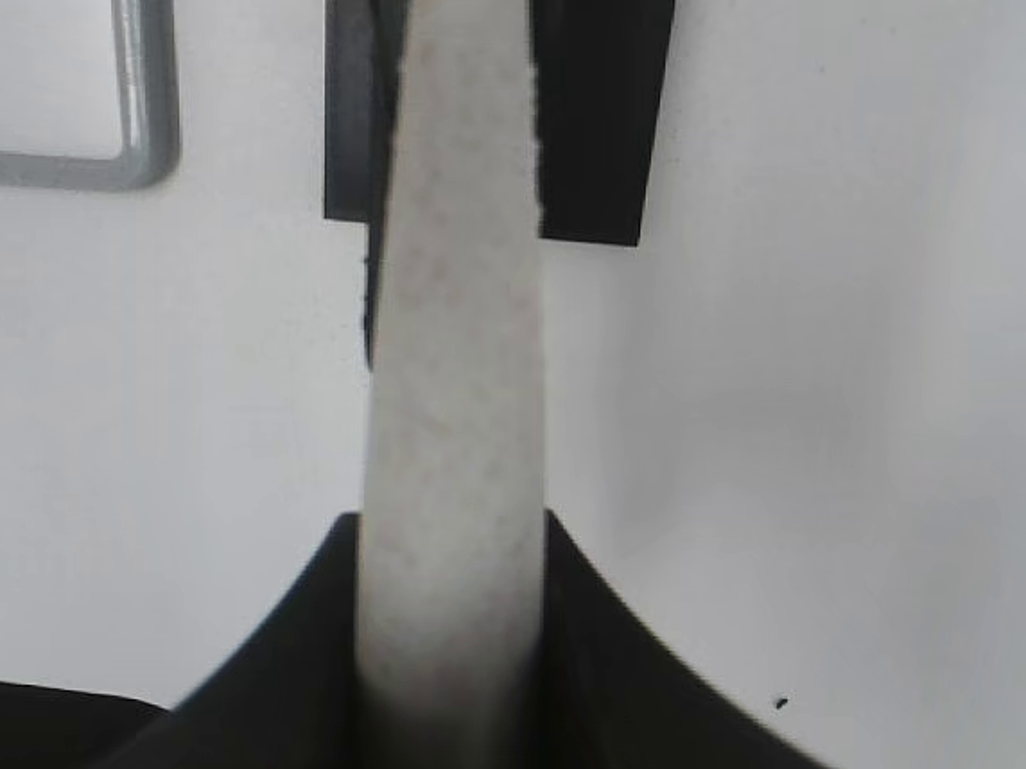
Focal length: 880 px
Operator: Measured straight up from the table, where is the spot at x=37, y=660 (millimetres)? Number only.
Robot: 0
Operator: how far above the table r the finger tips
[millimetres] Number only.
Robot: 115
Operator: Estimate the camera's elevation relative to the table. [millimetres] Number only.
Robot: 218
